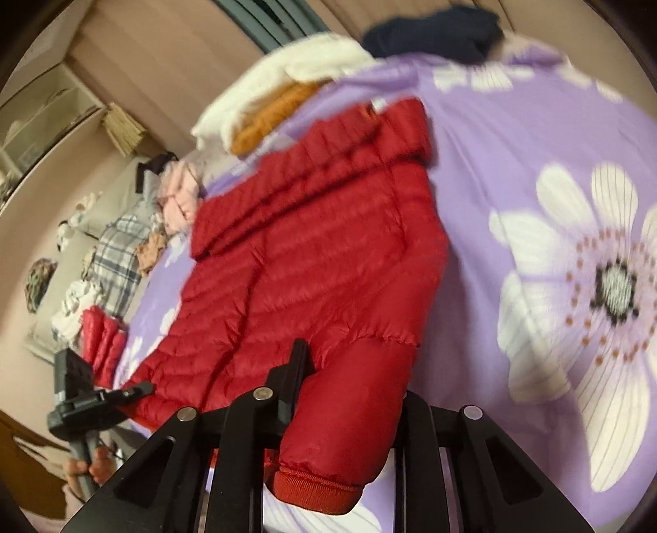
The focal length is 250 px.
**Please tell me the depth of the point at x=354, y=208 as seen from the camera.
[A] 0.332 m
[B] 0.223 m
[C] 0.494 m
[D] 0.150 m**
[B]

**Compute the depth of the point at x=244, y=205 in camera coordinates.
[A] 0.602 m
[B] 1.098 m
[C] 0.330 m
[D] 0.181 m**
[C]

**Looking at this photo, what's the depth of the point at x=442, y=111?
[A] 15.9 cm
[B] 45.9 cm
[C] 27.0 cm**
[C]

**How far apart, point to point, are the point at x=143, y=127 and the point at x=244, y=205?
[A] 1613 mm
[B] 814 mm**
[A]

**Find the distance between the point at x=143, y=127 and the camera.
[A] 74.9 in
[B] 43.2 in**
[B]

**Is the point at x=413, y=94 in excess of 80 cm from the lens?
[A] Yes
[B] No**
[B]

